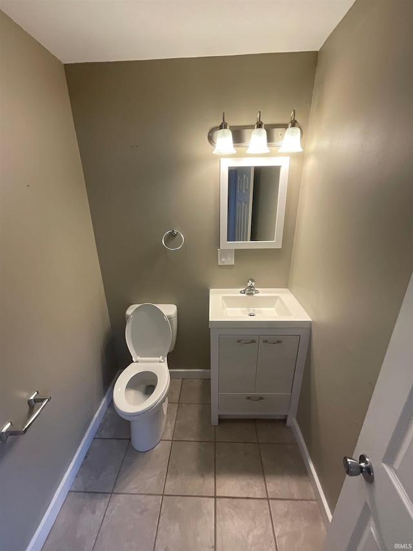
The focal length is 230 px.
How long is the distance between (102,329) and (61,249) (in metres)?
0.76

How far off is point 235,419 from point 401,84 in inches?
78.0

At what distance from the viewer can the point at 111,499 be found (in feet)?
4.25

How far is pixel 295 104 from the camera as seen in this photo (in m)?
1.38

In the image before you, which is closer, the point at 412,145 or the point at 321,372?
the point at 412,145

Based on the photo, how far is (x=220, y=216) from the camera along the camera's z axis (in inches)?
63.5

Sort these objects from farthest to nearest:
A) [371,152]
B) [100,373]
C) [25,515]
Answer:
[100,373] → [25,515] → [371,152]

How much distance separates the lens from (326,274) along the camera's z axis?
1.18m

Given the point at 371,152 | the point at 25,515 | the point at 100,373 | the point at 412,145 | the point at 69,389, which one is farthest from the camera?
the point at 100,373

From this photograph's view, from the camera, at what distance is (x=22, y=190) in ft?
3.47

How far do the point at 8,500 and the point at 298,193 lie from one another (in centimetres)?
215

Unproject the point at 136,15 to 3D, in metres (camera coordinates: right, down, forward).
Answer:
(-0.31, -1.14, 1.02)

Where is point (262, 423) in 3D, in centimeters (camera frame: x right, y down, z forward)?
(41, 109, 171)

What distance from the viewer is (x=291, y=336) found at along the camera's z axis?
1.44 m

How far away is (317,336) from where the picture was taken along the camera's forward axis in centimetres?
132

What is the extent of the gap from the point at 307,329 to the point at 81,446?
1.61m

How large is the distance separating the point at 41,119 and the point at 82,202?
1.56 ft

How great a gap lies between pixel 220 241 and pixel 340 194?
0.81 meters

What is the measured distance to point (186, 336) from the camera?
2008 mm

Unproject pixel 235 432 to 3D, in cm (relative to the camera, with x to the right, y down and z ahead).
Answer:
(20, 111, 165)

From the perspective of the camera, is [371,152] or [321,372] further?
[321,372]

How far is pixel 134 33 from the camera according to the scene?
1132 millimetres

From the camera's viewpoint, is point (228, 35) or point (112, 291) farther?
point (112, 291)
